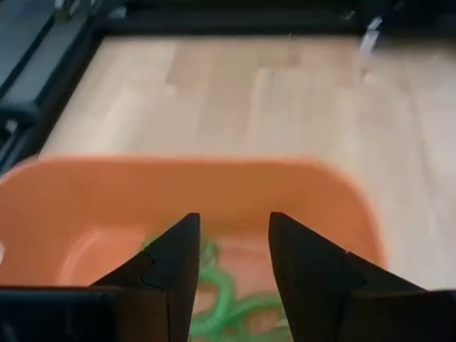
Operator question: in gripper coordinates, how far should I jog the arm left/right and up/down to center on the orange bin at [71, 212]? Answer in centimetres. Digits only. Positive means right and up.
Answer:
(-10.6, -4.3)
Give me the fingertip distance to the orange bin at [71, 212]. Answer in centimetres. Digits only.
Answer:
14.9
